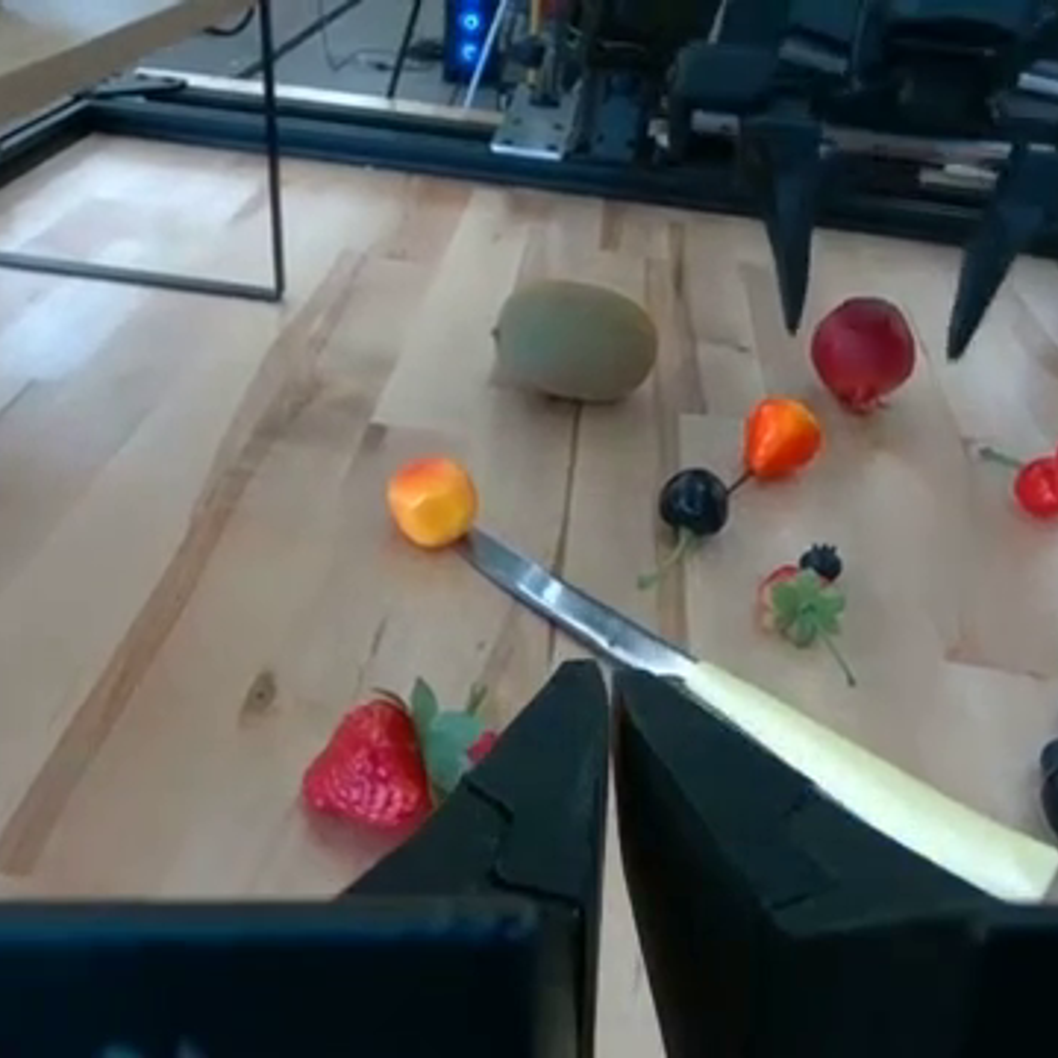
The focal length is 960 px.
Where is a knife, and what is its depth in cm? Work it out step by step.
Position in the image: (750, 700)
Endpoints: (471, 563), (1048, 887)
Apparent size = sqrt((1048 - 471)**2 + (887 - 563)**2) = 662 px
Real size ~ 19.3 cm
Depth = focal length * real size / apparent size = 960 * 19.3 / 662 = 28.0 cm
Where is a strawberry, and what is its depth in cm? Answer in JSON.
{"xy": [371, 768], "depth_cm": 23.7}
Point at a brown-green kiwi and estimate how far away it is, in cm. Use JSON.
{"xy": [574, 342], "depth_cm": 40.7}
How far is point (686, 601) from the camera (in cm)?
33.0
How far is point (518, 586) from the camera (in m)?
0.324
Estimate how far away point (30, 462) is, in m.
0.356
